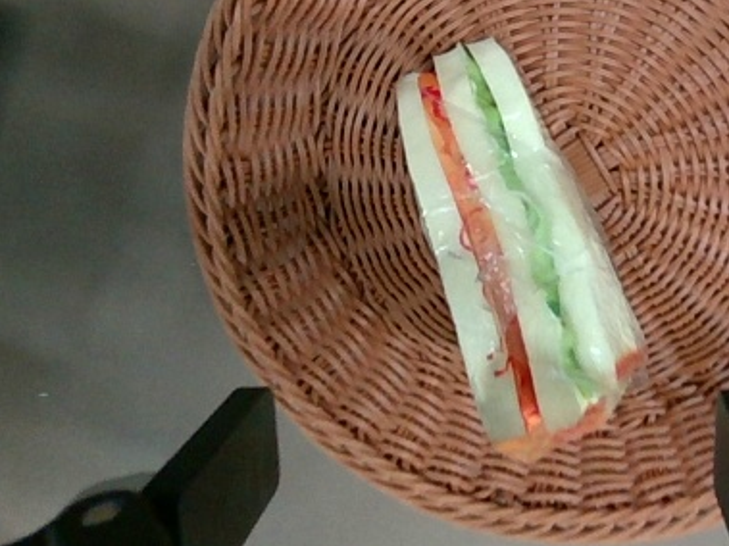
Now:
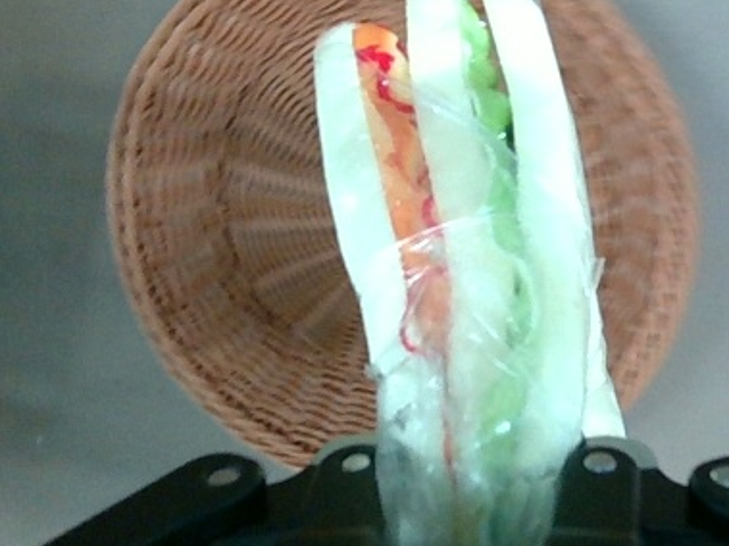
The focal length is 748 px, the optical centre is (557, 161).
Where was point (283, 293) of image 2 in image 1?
[380, 263]
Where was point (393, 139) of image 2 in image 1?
moved
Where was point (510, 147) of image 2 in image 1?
moved
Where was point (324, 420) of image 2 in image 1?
[419, 428]
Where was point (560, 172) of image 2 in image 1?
moved
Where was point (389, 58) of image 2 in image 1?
moved
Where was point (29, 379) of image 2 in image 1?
[40, 321]
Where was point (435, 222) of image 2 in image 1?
moved
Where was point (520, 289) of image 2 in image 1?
moved
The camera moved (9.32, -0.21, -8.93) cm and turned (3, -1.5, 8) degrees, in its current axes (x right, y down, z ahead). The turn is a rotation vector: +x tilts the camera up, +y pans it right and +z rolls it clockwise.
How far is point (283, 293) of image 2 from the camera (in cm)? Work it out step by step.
Same point in image 1: (380, 263)
Lens distortion: small
Without the rotation = (380, 263) rotated by (-3, 1.5, -8) degrees = (418, 325)
Disparity in x = 418 − 283 = 135 px
Pixels from centre = 418 − 557 = -139 px
Depth = (focal length × move right − pixels from centre × move ahead) ÷ disparity = (748 × 9.32 − (-139) × (-8.93)) ÷ 135 = (6971.36 − 1241.27) ÷ 135 = 5730.09 ÷ 135 = 42.4 cm
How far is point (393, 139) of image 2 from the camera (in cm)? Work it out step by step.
Same point in image 1: it moved, so can't triangulate
Depth ≈ 14.8 cm
